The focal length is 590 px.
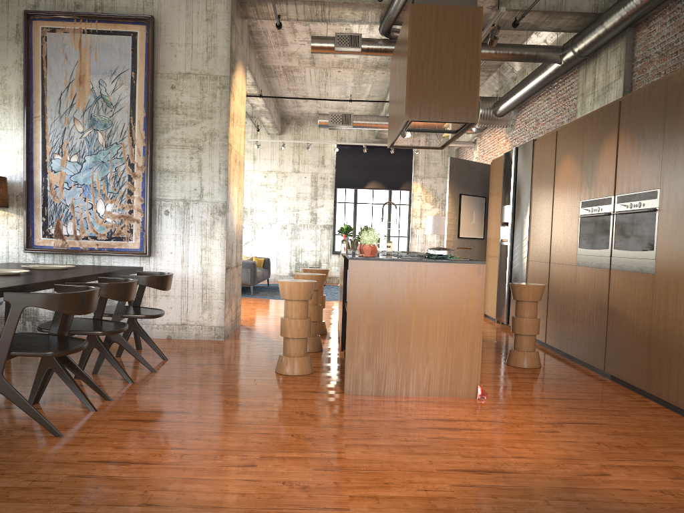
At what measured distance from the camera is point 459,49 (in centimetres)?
531

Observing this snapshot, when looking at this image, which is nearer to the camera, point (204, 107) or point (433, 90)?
point (433, 90)

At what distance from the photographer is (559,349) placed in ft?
25.4

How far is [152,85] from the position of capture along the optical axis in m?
7.69

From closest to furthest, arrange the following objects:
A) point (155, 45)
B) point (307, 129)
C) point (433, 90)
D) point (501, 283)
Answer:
1. point (433, 90)
2. point (155, 45)
3. point (501, 283)
4. point (307, 129)

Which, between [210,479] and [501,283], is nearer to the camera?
[210,479]

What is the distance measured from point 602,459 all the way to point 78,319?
4.50 meters

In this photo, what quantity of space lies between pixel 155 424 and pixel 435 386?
247 centimetres

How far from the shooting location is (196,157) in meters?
7.85

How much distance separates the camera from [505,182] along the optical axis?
407 inches

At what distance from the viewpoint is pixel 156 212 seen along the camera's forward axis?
25.9ft

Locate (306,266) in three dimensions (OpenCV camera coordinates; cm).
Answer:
(-110, -27, 1857)

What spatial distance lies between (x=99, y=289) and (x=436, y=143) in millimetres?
3968

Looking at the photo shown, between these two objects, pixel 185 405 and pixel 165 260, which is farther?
pixel 165 260

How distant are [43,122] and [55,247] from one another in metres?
1.63

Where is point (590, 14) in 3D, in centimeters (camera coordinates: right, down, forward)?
(346, -364, 825)

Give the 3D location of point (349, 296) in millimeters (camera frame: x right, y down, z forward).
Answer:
(70, 187, 5363)

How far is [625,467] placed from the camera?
12.6 feet

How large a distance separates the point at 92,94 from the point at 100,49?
0.59m

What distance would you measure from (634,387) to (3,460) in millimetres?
5498

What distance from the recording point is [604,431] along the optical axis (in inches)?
181

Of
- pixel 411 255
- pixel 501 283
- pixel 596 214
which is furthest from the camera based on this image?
pixel 501 283

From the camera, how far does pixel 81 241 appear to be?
7.82 metres
